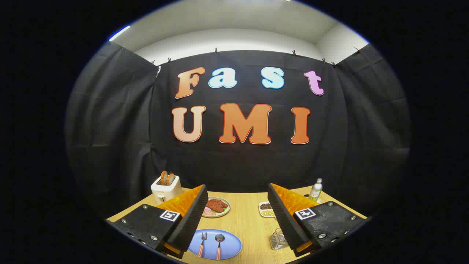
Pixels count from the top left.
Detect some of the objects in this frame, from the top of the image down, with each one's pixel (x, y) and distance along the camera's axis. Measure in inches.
1. orange letter: [187, 78], 32.5 in
2. blue letter: [273, 79], 30.0 in
3. purple letter: [313, 79], 28.7 in
4. blue letter: [227, 80], 31.2 in
5. orange letter: [178, 113], 32.9 in
6. orange letter: [257, 120], 30.4 in
7. orange letter: [300, 136], 29.6 in
8. green bottle: [316, 189], 16.5 in
9. white toaster: [161, 193], 15.6 in
10. plate of food: [215, 207], 19.3 in
11. plate of food: [265, 210], 18.4 in

